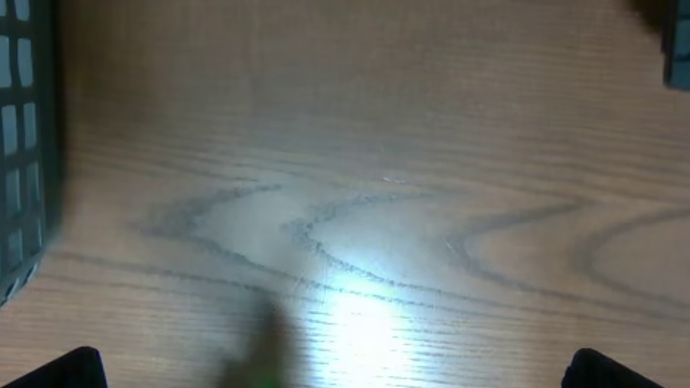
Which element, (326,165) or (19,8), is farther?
(326,165)

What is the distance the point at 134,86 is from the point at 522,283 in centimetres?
31.2

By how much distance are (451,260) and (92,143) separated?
271mm

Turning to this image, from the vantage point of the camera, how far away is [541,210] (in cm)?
34.8

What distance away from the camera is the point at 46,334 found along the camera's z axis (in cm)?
36.2

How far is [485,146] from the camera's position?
33.7cm

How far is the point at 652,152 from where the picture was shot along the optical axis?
1.117ft

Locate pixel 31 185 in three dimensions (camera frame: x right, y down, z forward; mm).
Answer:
(-197, -6, 293)

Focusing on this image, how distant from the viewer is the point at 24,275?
0.294 metres

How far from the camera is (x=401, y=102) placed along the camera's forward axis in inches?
12.93

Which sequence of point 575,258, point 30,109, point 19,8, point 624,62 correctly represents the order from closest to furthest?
point 19,8 → point 30,109 → point 624,62 → point 575,258

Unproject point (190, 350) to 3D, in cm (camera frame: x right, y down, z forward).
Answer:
(-12.1, 12.3, 36.8)

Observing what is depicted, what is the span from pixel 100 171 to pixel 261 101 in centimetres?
12.6

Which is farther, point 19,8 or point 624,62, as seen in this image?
point 624,62

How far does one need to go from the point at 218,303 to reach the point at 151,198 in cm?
9.3

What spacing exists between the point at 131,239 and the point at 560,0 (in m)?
0.338

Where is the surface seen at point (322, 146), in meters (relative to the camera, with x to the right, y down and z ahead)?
(-0.016, -0.033, 0.334)

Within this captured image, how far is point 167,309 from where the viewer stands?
14.15 inches

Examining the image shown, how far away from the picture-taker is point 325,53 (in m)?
0.320

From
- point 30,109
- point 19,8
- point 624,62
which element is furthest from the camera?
point 624,62

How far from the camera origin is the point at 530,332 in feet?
1.218

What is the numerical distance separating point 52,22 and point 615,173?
1.306ft
